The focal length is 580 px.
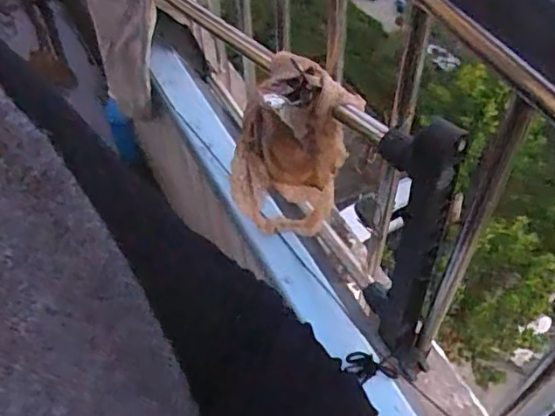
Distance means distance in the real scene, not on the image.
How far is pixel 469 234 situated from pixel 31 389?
513mm

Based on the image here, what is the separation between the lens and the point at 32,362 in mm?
215

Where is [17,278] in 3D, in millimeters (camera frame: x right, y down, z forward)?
(-92, 25, 210)

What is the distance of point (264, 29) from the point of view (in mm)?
1001

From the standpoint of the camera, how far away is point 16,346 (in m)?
0.210

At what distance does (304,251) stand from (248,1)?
430mm

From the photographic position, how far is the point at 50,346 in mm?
222

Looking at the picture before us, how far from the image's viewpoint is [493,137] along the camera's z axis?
50.7 cm

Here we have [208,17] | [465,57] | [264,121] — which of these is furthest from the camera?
[208,17]

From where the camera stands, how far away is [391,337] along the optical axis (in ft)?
2.604

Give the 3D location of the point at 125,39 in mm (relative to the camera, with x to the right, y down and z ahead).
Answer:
(-264, -293, 1020)

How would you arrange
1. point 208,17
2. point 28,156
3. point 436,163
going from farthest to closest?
1. point 208,17
2. point 436,163
3. point 28,156

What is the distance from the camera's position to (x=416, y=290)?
732mm

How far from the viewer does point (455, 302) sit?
0.710m

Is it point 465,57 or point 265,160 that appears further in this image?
point 265,160

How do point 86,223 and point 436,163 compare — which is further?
point 436,163

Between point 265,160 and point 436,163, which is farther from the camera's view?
point 265,160

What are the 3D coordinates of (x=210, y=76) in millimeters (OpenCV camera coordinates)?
(-135, -266, 1174)

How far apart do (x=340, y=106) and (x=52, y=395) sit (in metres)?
0.491

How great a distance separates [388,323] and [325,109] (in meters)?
0.318

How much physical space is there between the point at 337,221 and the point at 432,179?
276 millimetres

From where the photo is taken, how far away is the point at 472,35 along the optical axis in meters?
0.449

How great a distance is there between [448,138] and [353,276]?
37.1 cm
